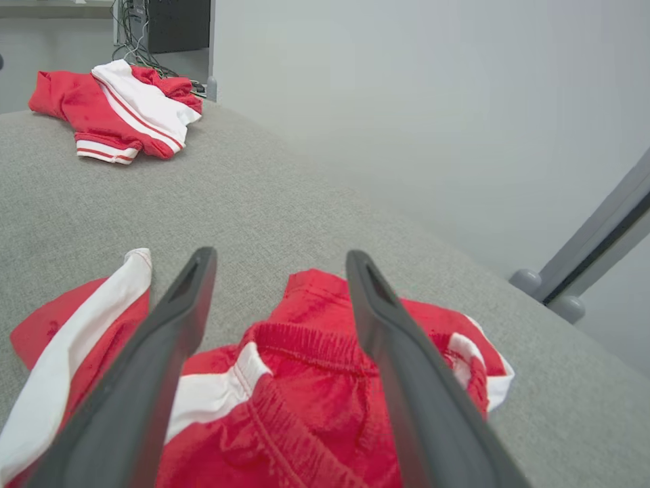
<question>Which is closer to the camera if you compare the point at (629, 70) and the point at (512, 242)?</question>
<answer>The point at (629, 70)</answer>
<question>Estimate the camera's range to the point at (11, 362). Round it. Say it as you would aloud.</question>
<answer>Sixteen centimetres</answer>
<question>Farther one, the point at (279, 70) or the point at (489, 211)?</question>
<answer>The point at (279, 70)</answer>
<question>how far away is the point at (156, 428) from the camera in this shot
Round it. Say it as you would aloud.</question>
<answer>Six centimetres</answer>
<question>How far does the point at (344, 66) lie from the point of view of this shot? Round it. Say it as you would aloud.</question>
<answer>Sixty-seven centimetres</answer>
